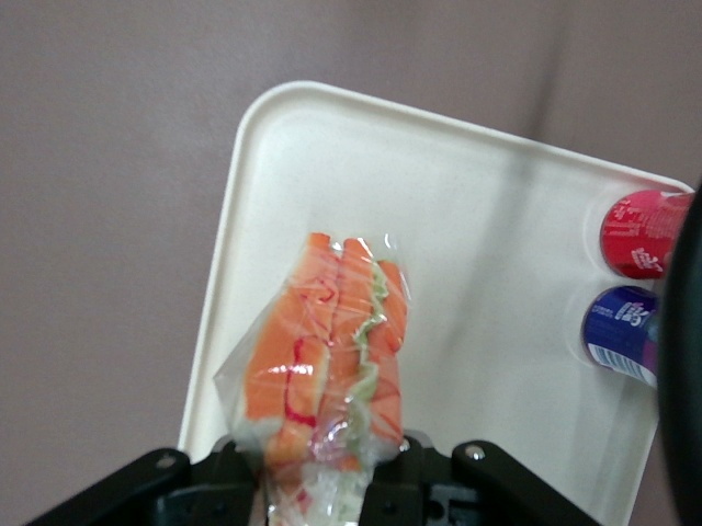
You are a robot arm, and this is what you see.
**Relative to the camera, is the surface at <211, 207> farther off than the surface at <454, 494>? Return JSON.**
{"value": true}

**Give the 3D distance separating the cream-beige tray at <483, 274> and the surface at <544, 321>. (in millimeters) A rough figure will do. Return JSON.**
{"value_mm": 48}

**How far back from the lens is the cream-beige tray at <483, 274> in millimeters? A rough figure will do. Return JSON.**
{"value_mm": 235}

